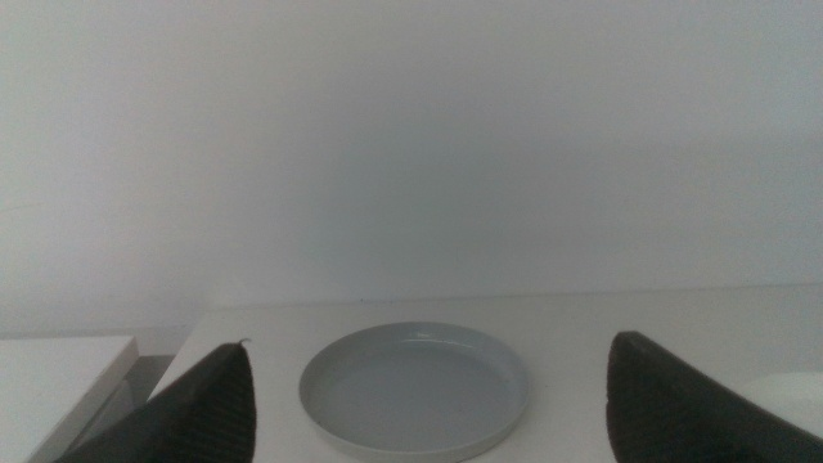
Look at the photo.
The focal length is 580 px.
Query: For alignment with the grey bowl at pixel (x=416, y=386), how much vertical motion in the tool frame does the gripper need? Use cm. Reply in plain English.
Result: For the arm to point straight at the grey bowl, its up/down shift in the gripper's own frame is 22.8 cm down.
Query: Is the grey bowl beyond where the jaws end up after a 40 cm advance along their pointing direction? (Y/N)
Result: N
